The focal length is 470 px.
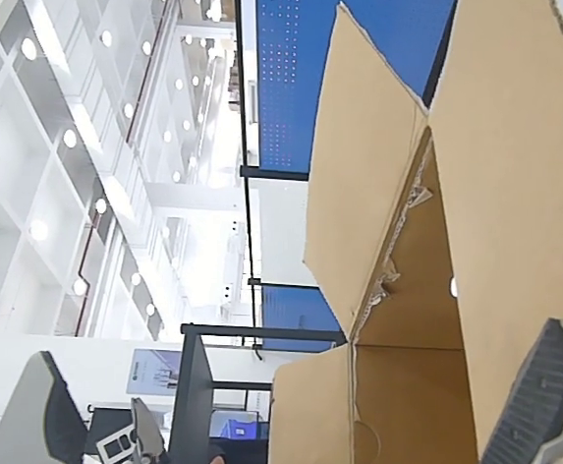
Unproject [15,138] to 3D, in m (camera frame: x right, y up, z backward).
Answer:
(-2.552, 0.842, -4.757)

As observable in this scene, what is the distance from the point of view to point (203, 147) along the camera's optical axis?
672.4 centimetres

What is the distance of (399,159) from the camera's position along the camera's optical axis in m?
0.320

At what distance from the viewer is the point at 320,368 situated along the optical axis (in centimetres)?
52.6

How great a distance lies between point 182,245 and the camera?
6448mm

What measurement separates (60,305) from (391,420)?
5.383m

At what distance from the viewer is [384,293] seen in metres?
0.420

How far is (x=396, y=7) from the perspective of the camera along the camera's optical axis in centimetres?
231.7

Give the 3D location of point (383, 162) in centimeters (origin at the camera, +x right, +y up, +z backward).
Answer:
(6.9, 4.4, -33.9)

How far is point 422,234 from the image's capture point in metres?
0.355

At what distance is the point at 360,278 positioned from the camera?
42.9 cm

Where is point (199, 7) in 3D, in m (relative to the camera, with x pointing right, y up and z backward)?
(-1.134, 2.933, -6.835)

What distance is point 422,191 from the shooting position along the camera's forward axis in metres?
0.316
